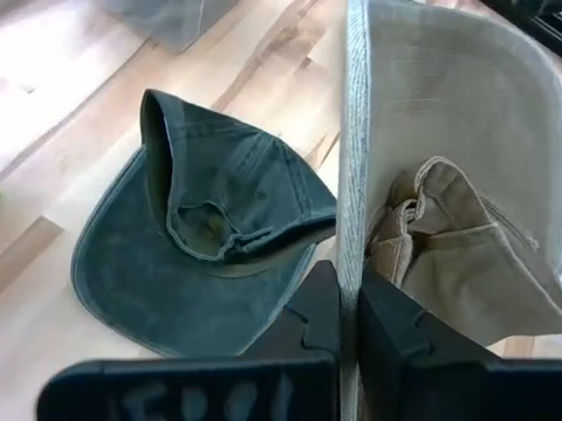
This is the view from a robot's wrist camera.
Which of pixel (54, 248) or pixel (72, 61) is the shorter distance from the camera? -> Pixel (54, 248).
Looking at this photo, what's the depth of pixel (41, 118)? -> ~14.4 inches.
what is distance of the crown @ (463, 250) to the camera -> ~5.9 inches.
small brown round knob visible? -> Nope.
